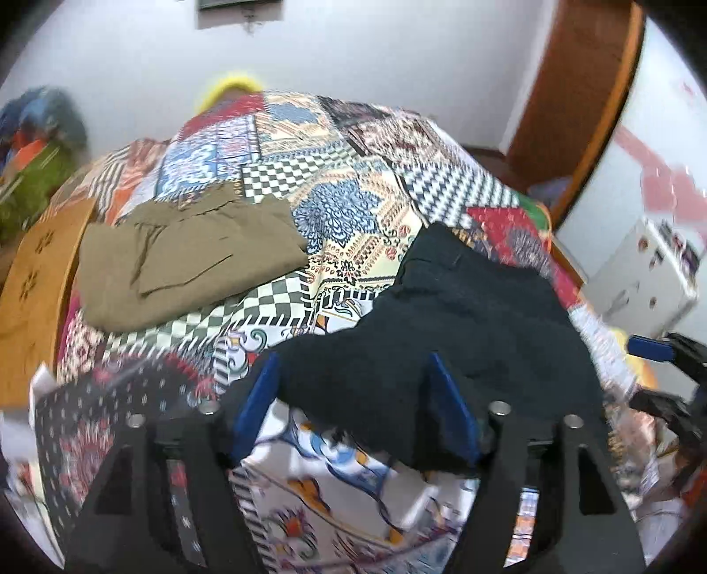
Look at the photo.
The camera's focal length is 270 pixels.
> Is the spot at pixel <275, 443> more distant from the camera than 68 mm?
yes
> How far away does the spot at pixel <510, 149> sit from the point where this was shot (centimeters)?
182.0 cm
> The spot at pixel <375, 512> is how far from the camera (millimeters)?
123 mm
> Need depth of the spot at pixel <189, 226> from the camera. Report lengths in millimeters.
286 mm
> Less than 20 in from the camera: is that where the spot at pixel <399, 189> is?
yes
